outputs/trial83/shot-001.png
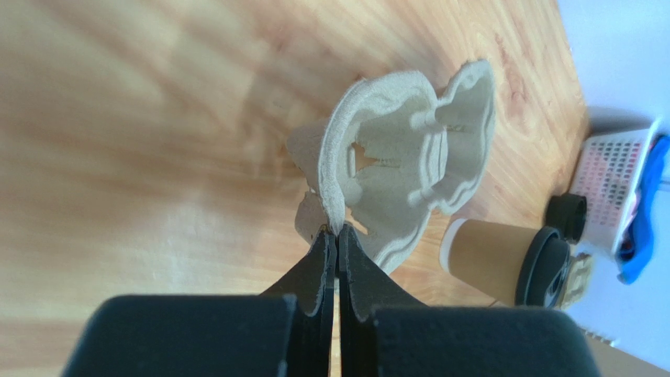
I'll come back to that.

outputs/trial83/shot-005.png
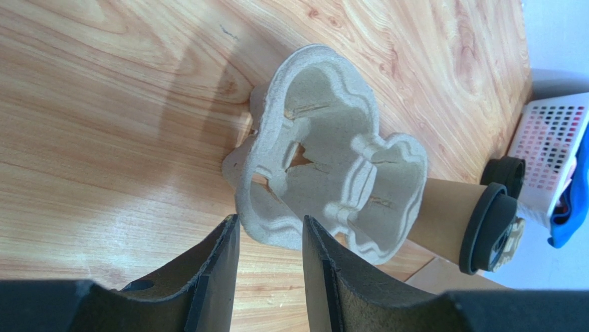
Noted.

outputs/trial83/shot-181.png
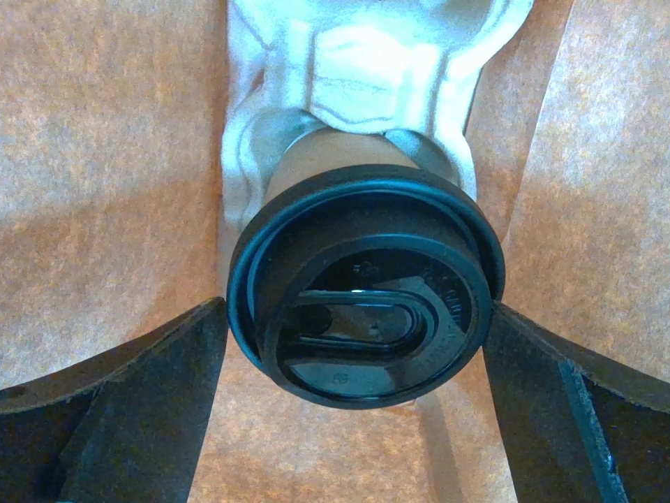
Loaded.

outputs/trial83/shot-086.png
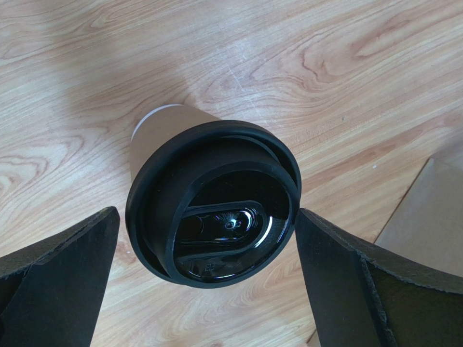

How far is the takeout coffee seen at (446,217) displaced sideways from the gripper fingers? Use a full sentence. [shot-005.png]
Seen from the wrist camera, the takeout coffee seen at (446,217) is offset from the fingertips by 0.157m to the right.

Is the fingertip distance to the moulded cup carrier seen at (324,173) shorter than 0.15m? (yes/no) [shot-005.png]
yes

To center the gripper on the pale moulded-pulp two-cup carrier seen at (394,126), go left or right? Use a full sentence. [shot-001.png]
To center on the pale moulded-pulp two-cup carrier seen at (394,126), the arm must translate right.

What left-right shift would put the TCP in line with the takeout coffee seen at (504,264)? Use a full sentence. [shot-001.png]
Lining my fingers up with the takeout coffee seen at (504,264) takes a sideways move of 0.148m to the right.

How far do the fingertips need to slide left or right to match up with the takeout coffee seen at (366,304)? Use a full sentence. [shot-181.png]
The left/right gap between the gripper fingers and the takeout coffee seen at (366,304) measures 0.003m to the right.

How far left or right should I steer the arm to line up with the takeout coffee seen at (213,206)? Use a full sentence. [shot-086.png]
The off-center distance of the takeout coffee seen at (213,206) from the gripper centerline is 0.003m to the right.

